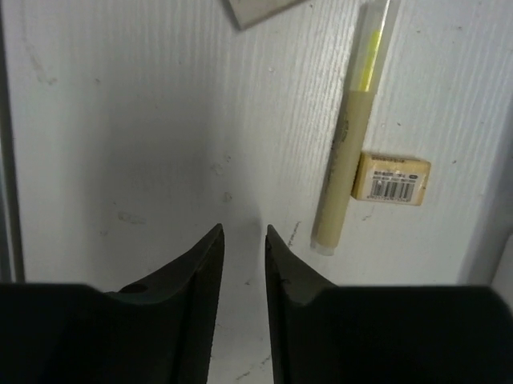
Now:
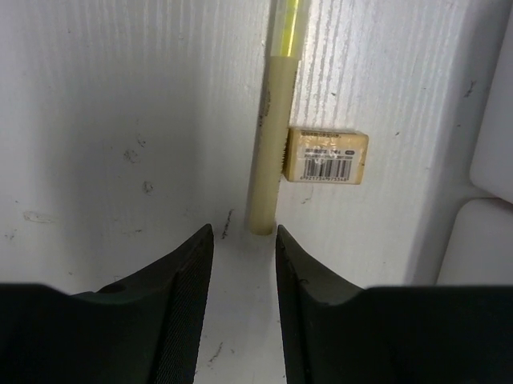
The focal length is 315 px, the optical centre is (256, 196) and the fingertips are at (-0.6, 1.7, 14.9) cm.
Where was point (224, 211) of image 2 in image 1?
[292, 223]
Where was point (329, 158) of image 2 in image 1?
[394, 180]
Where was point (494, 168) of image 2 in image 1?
out of view
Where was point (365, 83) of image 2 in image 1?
[429, 116]
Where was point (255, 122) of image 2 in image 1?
[329, 147]
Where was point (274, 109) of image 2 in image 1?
[350, 135]
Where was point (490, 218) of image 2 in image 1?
out of view
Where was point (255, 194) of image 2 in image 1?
[326, 209]
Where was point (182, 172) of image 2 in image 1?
[259, 186]
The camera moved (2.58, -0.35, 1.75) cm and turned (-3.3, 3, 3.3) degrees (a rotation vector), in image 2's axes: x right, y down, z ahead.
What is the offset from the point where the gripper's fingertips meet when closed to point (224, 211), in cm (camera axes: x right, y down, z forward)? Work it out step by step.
Match in image 1: (292, 223)
Lens distortion: small
Without the rotation = (292, 223) rotated by (3.3, -3, -3.3) degrees = (276, 203)
Parallax in x = 276 - 224 = 52 px
Pixels from centre = 276 - 256 = 20 px
Depth = (focal length · move right - pixels from centre · move ahead) / parallax = (315 · 2.58 - 20 · 1.75) / 52 = (812.7 - 35) / 52 = 777.7 / 52 = 15.0 cm
Right of the camera = (x - centre x) · depth / focal length = (224 - 256) · 15.0 / 315 = -1.5 cm
Down from the camera = (y - centre y) · depth / focal length = (211 - 196) · 15.0 / 315 = 0.7 cm
From the fingertips = (right, down, depth) - fingertips = (-1.5, 0.7, 15.0) - (-0.6, 1.7, 14.9) = (-0.9, -1.0, 0.1) cm
Between the fingers? maybe
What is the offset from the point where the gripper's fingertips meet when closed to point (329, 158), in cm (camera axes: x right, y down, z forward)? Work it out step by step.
Match in image 1: (394, 180)
Lens distortion: small
Without the rotation = (394, 180) rotated by (3.3, -3, -3.3) degrees = (374, 155)
Parallax in x = 374 - 329 = 45 px
Pixels from centre = 374 - 256 = 118 px
Depth = (focal length · move right - pixels from centre · move ahead) / parallax = (315 · 2.58 - 118 · 1.75) / 45 = (812.7 - 206.5) / 45 = 606.2 / 45 = 13.5 cm
Right of the camera = (x - centre x) · depth / focal length = (329 - 256) · 13.5 / 315 = 3.1 cm
Down from the camera = (y - centre y) · depth / focal length = (158 - 196) · 13.5 / 315 = -1.6 cm
From the fingertips = (right, down, depth) - fingertips = (3.1, -1.6, 13.5) - (-0.6, 1.7, 14.9) = (3.7, -3.3, -1.4) cm
Between the fingers? no
